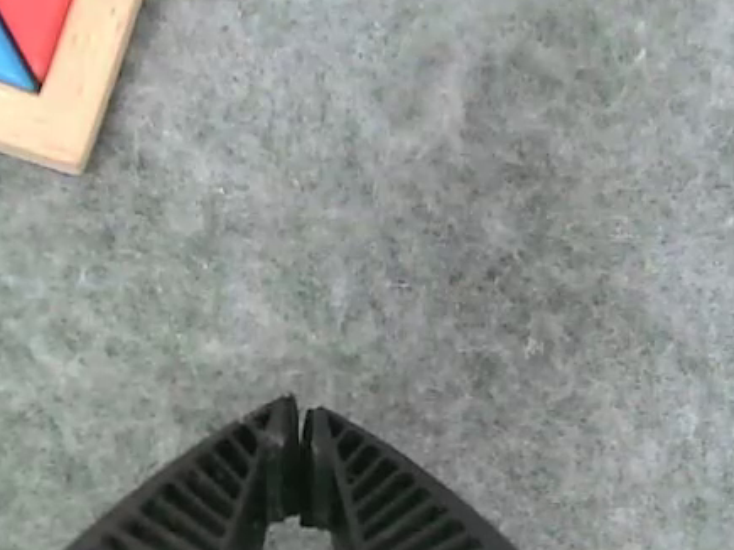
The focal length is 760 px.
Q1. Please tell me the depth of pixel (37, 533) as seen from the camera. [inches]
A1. Roughly 4.9 in from the viewpoint.

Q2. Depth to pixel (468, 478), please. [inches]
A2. About 5.8 in from the camera.

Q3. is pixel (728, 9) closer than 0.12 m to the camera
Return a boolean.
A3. false

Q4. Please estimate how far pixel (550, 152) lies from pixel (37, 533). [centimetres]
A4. I get 12.1 cm.

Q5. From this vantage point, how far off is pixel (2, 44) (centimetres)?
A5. Looks like 12.4 cm.

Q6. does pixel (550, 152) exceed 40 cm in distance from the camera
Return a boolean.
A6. false

